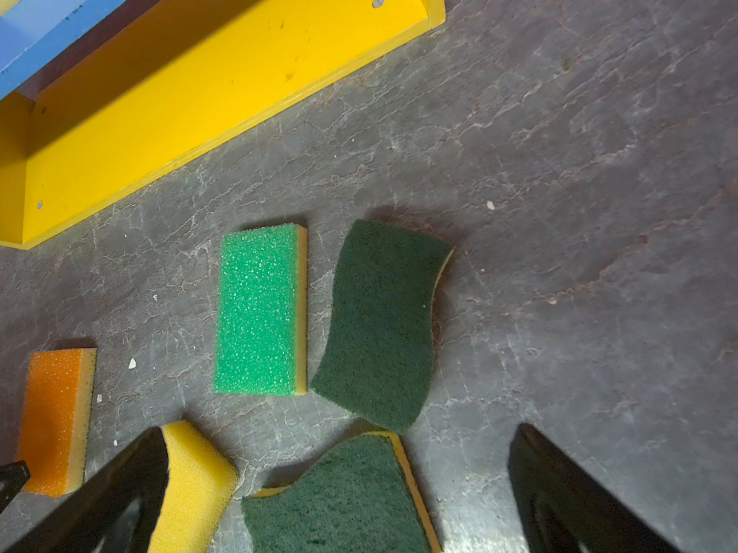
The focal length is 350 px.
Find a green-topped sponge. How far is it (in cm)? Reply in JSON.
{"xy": [259, 309], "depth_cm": 25.8}
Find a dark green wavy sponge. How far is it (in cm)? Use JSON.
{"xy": [343, 503], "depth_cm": 20.5}
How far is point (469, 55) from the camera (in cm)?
25.6
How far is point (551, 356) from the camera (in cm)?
20.0
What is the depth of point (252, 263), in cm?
26.8
